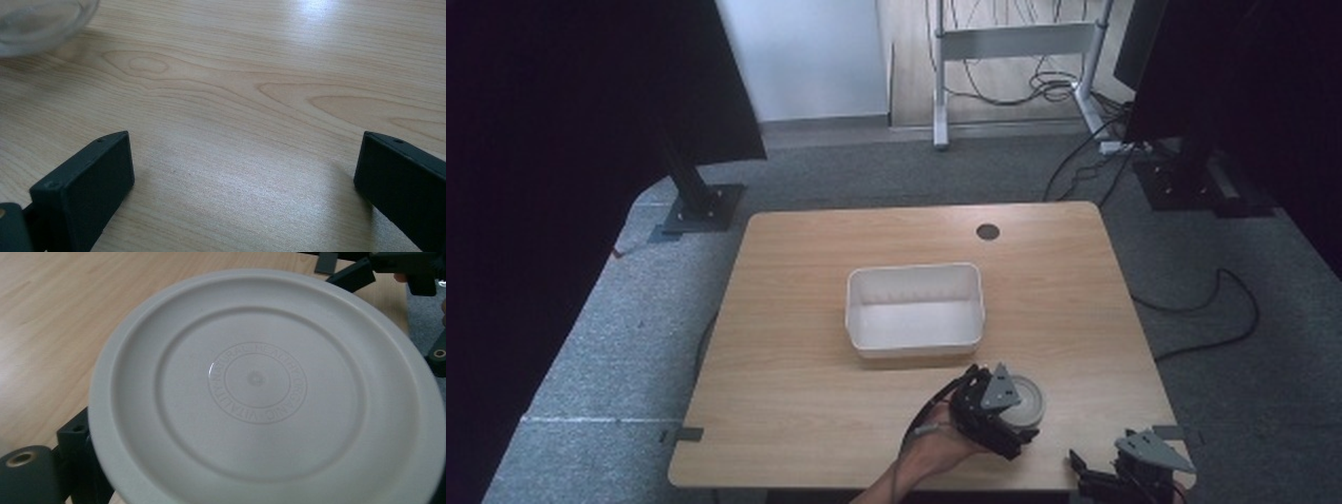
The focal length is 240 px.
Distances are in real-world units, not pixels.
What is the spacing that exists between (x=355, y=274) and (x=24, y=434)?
278 millimetres

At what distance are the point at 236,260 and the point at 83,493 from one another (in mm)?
275

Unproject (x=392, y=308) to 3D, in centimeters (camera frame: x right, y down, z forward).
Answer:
(15.7, -6.5, 22.1)

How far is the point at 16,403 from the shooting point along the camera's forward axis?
17.7cm

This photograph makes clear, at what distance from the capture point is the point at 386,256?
0.182 m

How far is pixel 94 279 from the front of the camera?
0.874 ft

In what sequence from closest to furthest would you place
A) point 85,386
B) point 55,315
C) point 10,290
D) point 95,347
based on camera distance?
point 85,386 → point 95,347 → point 55,315 → point 10,290

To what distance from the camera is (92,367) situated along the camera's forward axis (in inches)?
7.61

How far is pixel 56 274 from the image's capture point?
0.276 m

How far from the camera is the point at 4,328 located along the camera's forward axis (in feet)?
0.737

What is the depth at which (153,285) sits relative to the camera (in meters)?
0.255

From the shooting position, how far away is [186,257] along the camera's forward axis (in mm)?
285

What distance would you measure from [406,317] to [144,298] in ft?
0.806

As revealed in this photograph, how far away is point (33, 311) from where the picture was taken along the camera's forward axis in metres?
0.239

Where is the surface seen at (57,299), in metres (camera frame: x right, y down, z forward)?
(-0.171, -0.081, 0.248)

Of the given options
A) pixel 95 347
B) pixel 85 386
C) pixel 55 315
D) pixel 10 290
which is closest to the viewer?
pixel 85 386

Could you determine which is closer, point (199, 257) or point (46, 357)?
point (46, 357)

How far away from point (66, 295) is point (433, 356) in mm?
313

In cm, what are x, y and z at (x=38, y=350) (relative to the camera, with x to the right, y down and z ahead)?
(-15.9, -2.4, 20.7)

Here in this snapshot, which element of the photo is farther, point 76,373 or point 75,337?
point 75,337

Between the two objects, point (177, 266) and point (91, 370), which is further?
point (177, 266)

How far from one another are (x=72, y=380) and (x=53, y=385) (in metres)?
0.013

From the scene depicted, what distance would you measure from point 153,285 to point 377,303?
8.76 inches
